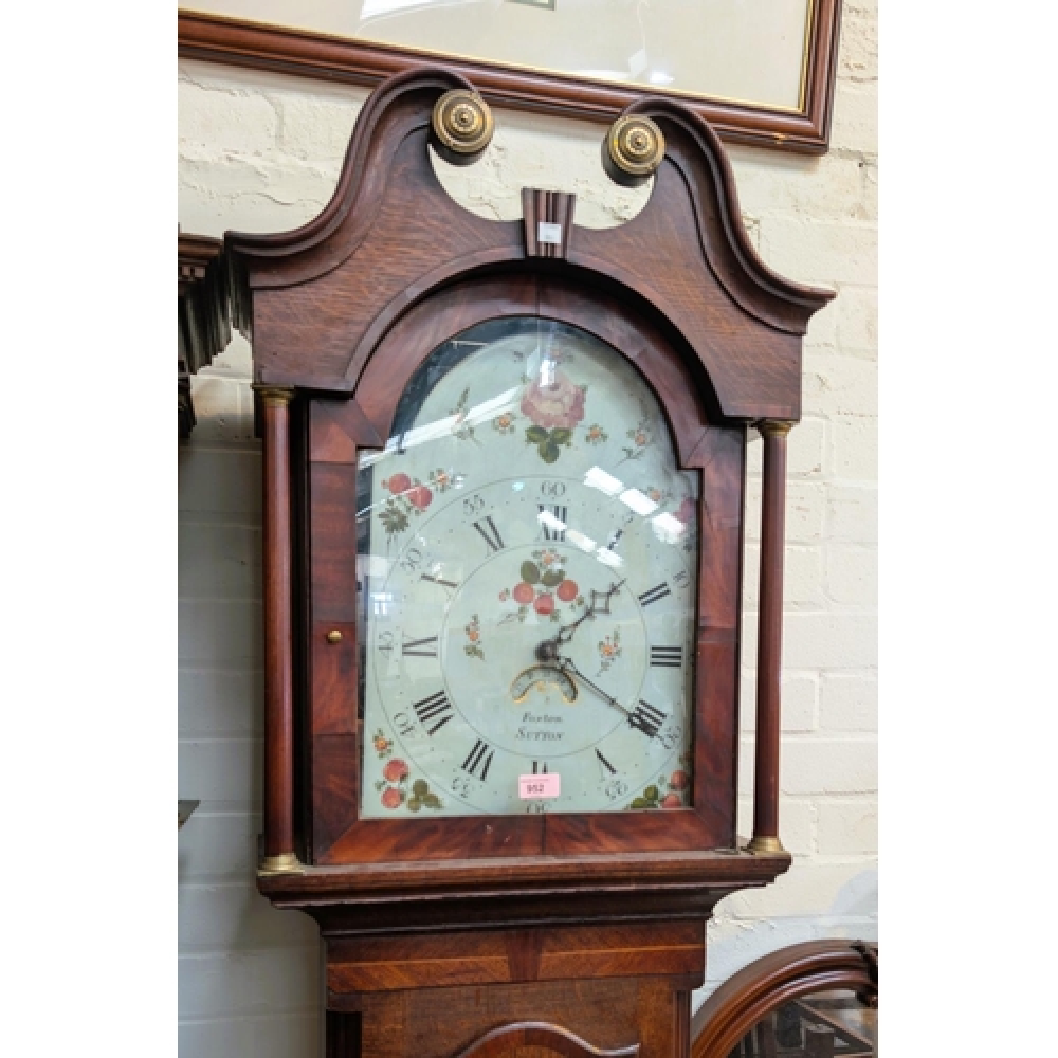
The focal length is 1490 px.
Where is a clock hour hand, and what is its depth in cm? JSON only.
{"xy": [570, 629], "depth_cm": 136.6}
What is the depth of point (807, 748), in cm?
182.0
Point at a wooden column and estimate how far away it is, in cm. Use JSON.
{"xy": [280, 635], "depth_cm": 129.8}
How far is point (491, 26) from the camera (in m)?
1.703
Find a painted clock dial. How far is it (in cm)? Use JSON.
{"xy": [527, 585], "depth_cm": 135.9}
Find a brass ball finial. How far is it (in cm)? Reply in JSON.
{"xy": [462, 121], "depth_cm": 131.2}
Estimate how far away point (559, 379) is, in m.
1.378
